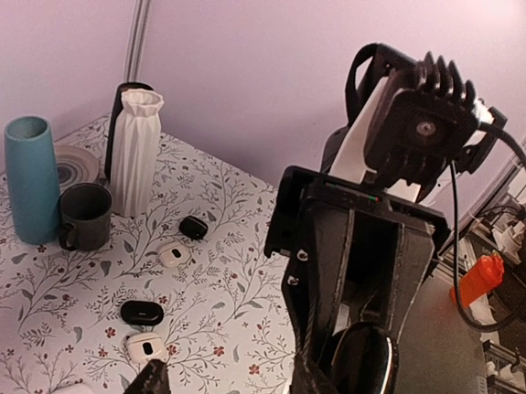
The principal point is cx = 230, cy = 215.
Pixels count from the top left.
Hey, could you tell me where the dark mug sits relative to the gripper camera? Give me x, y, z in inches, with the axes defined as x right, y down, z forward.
(-10.0, -0.8, 20.1)
